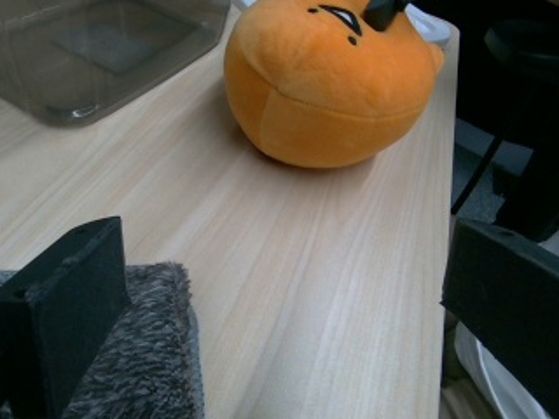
**Question:** Find the depth of the spot at <28, 68>. Use meters. No need to be exact. Leave out the unit.
**Answer:** 0.20

**Question:** In terms of distance to the camera, which is greater: the spot at <14, 238> or the spot at <446, 377>?
**Answer:** spot at <446, 377>

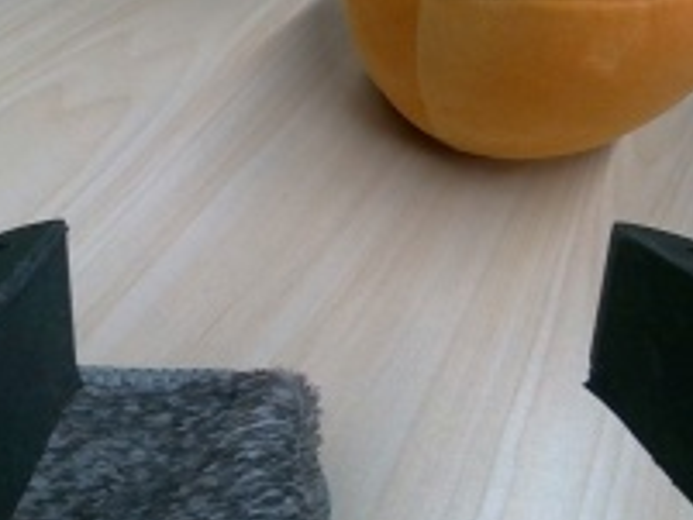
**Question:** Find the depth of the spot at <563, 273>. Use meters. No need to be exact. Leave out the unit.
**Answer:** 0.24

**Question:** In terms of distance to the camera, which is greater: the spot at <229, 173> or the spot at <5, 449>?
**Answer:** spot at <229, 173>

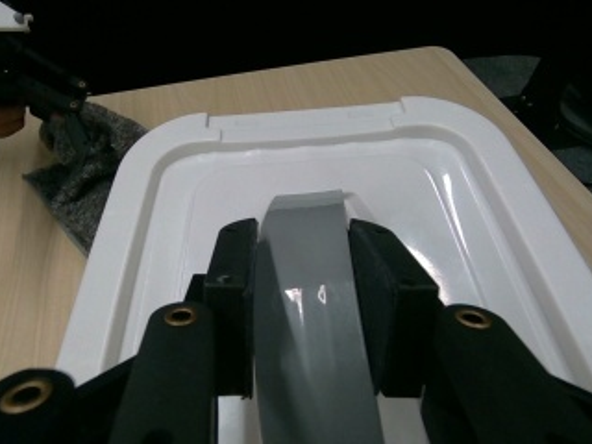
**Question:** Find the depth of the spot at <24, 102>. Use meters. No need to be exact. Leave out the unit.
**Answer:** 0.33

**Question:** In terms of distance to the camera, which is greater: the spot at <21, 65> or the spot at <339, 95>?
**Answer:** spot at <339, 95>

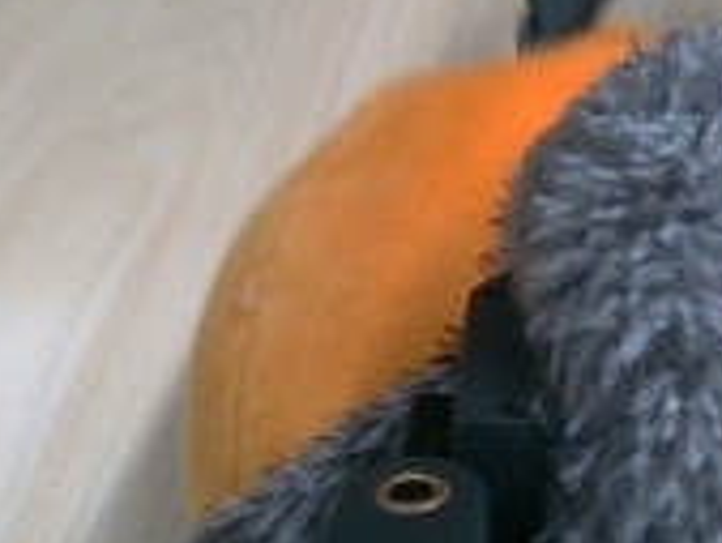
**Question:** Find the depth of the spot at <685, 455>. Use meters. No need to be exact. Leave out the unit.
**Answer:** 0.07

**Question:** In terms of distance to the camera, which is greater: the spot at <446, 258> or the spot at <284, 113>?
**Answer:** spot at <284, 113>

